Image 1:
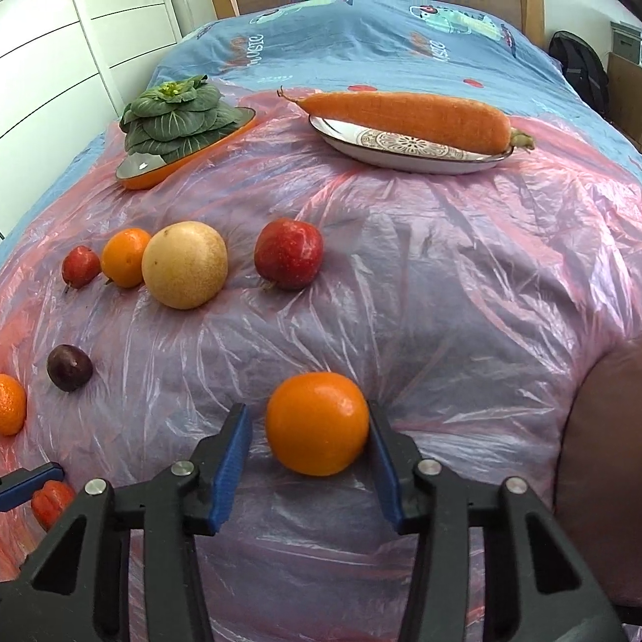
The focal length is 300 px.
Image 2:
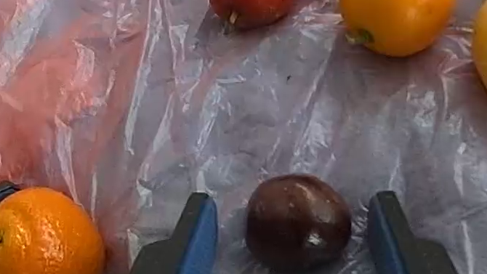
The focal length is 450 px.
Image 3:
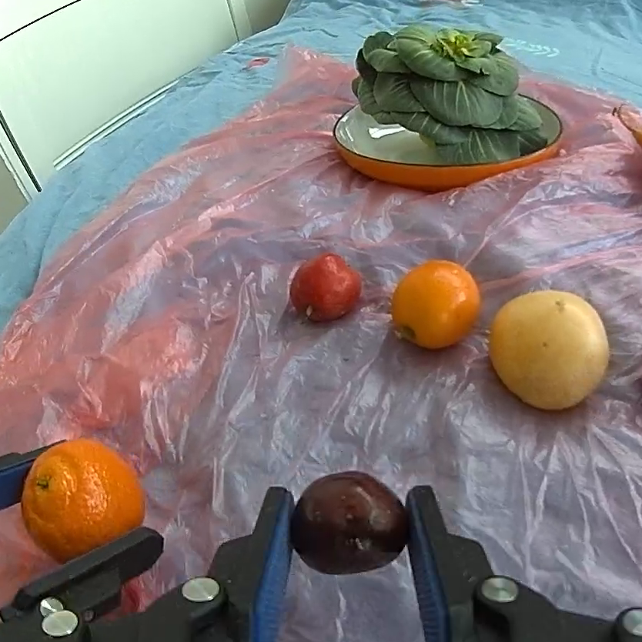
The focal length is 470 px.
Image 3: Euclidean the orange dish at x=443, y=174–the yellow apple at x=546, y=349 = 14.8 centimetres
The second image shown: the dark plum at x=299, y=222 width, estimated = 2.8 centimetres
